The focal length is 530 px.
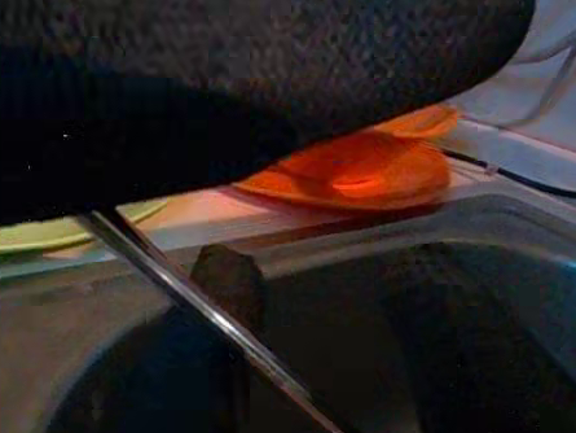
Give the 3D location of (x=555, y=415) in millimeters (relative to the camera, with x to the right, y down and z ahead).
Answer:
(32, 23, 61)

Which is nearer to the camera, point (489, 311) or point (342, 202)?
point (489, 311)

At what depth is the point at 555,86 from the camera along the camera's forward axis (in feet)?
1.414

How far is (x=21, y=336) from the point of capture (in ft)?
0.704

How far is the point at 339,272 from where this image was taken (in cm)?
31.9

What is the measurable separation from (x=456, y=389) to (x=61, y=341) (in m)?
0.192

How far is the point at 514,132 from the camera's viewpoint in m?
0.471

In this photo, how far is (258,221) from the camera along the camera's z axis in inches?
13.46

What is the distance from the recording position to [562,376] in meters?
0.068

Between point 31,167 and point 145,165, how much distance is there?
0.033 ft

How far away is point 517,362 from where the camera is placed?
68 mm

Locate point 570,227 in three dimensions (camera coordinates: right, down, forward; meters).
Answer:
(0.204, 0.008, 0.375)

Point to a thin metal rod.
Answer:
(254, 358)

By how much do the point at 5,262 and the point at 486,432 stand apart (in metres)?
0.260

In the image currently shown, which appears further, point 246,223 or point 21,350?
point 246,223

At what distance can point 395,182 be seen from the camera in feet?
1.313
